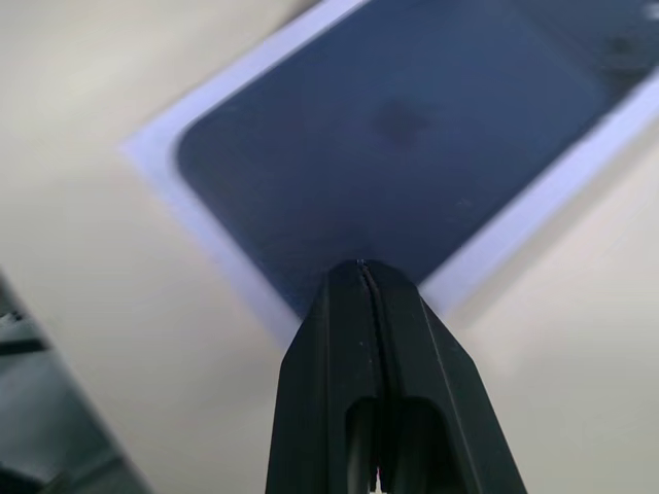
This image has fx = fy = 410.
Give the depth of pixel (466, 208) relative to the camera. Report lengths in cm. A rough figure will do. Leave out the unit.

11

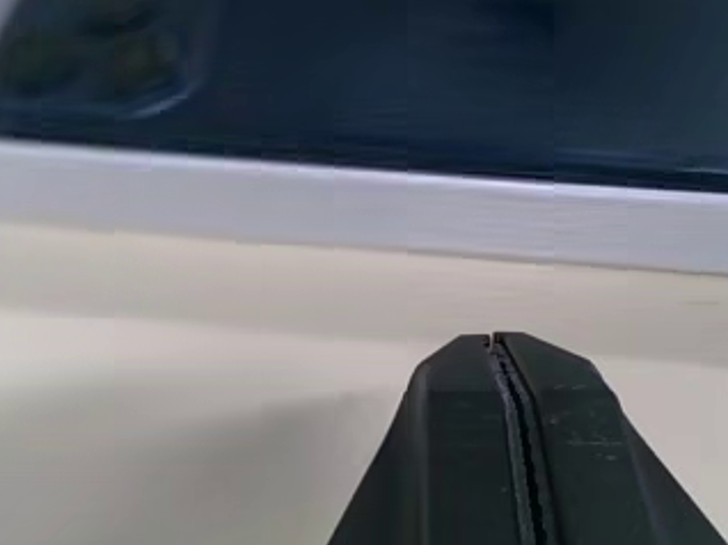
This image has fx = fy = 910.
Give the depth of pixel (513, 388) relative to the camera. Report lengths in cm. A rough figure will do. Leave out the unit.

8

